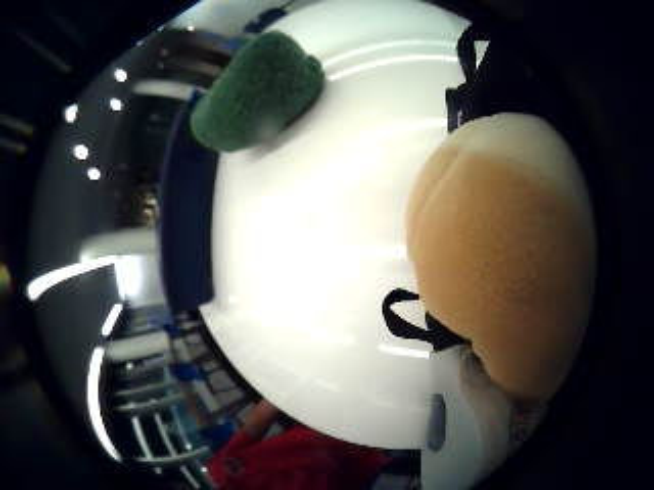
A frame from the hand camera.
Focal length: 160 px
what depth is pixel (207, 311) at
Roughly 34.7 cm from the viewpoint.
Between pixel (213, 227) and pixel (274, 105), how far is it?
Around 23.3 cm, point to point.
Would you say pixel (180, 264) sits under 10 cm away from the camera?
Nope.
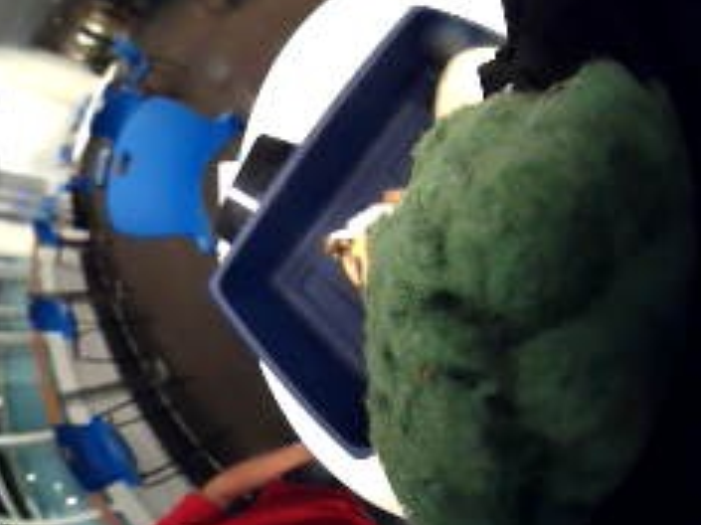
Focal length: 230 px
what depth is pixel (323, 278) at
Roughly 29.2 cm from the viewpoint.
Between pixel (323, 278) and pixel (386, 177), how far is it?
Around 14.2 cm, point to point.
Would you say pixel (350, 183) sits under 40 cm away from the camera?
Yep.
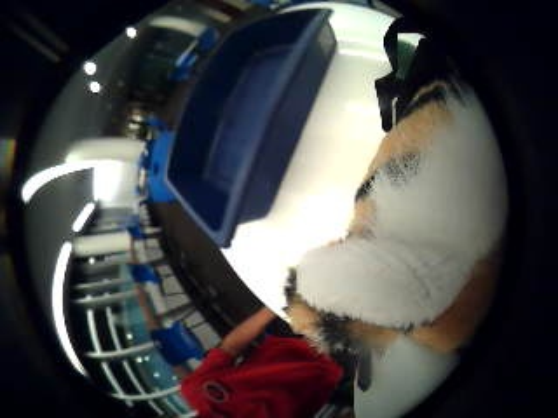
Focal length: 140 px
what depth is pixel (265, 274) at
Roughly 23.5 cm from the viewpoint.
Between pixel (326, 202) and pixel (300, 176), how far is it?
Around 5.4 cm, point to point.
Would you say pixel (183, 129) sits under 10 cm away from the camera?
Nope.
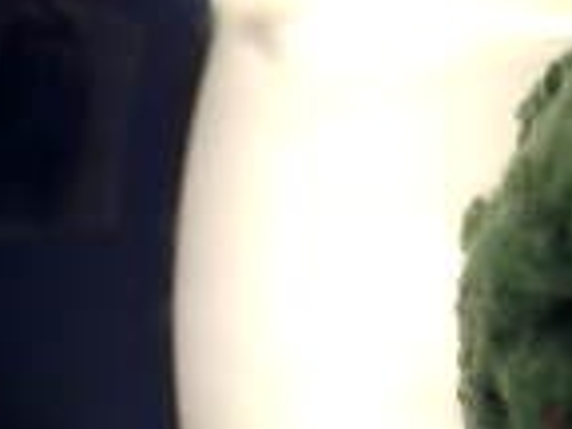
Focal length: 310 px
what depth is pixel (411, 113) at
Roughly 9.5 cm from the viewpoint.
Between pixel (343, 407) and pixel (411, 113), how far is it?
Around 11.3 cm, point to point.
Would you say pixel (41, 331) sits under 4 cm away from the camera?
Nope.
